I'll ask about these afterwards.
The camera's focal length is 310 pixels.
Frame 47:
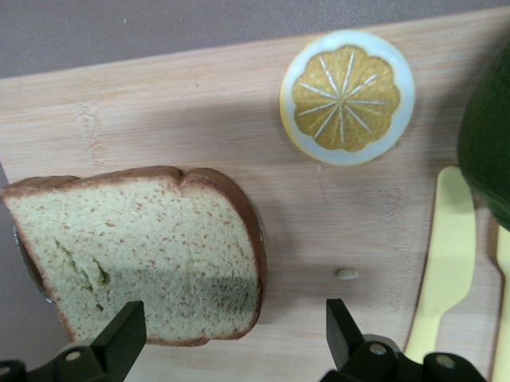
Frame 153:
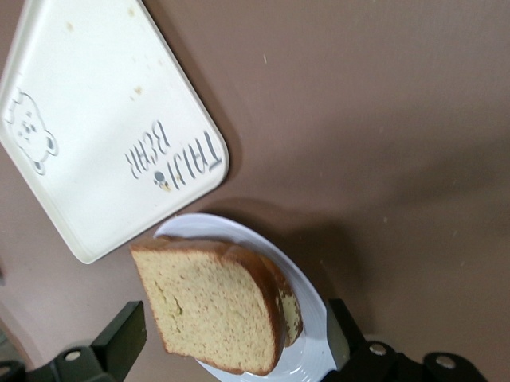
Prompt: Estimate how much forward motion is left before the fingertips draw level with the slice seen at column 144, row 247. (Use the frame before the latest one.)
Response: 11 millimetres

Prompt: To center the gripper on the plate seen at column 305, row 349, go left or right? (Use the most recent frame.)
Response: Right

